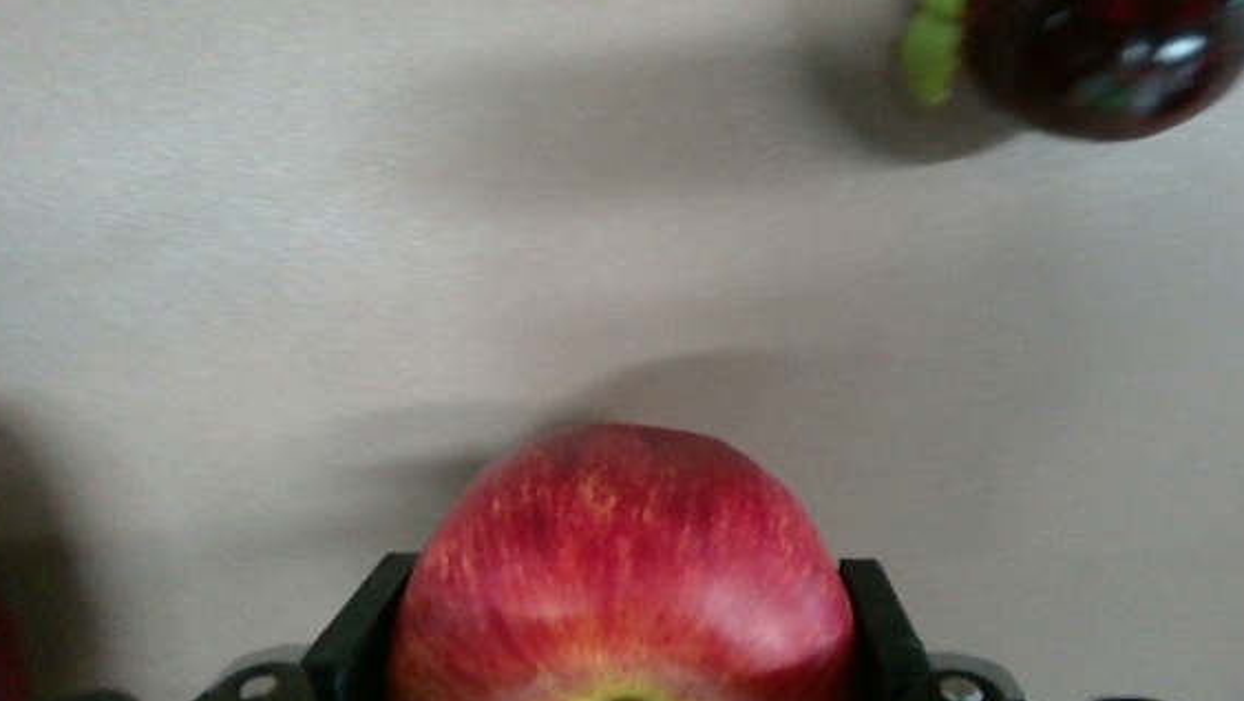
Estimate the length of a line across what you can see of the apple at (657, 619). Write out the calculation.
True size ≈ 6.7 cm
Edges: (398, 619), (851, 619)
Size in the image = 851 - 398 = 453 px
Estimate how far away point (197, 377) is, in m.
0.180
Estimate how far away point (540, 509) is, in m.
0.122
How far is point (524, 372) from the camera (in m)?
0.188
